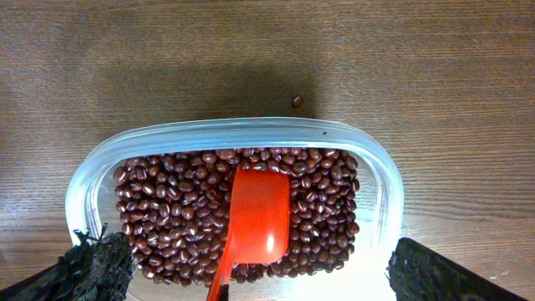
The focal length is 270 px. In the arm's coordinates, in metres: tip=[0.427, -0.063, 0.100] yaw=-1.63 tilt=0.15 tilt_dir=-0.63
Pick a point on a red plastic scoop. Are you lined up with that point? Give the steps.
Red plastic scoop: pixel (259, 226)
Going straight down, the gripper lands at: (257, 191)
Gap right in the picture ≈ 0.000 m
Gap up in the picture ≈ -0.016 m
Picture right, in the arm's axes = (cos(yaw), sin(yaw)) = (cos(-1.63), sin(-1.63)) = (-0.059, -0.998)
Picture up, in the arm's axes = (-sin(yaw), cos(yaw)) = (0.998, -0.059)
Move = gap right · picture right + gap up · picture up = 0.000 · (-0.059, -0.998) + (-0.016) · (0.998, -0.059) = (-0.016, 0.001) m
Goal = tip + move = (0.427, -0.063) + (-0.016, 0.001) = (0.411, -0.062) m
Distance to move = √((-0.016)² + 0.001²) = 0.016 m
Lined up (within 0.02 m)? 0.016 < 0.02, so yes
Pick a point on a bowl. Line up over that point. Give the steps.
Bowl: pixel (359, 281)
Going straight down, the gripper lands at: (257, 191)
Gap right in the picture ≈ 0.094 m
Gap up in the picture ≈ -0.124 m
Picture right, in the arm's axes = (cos(yaw), sin(yaw)) = (cos(-1.63), sin(-1.63)) = (-0.059, -0.998)
Picture up, in the arm's axes = (-sin(yaw), cos(yaw)) = (0.998, -0.059)
Move = gap right · picture right + gap up · picture up = 0.094 · (-0.059, -0.998) + (-0.124) · (0.998, -0.059) = (-0.129, -0.086) m
Goal = tip + move = (0.427, -0.063) + (-0.129, -0.086) = (0.298, -0.149) m
Distance to move = √((-0.129)² + (-0.086)²) = 0.155 m
Lined up before the move (within 0.02 m)? 0.155 ≥ 0.02, so no
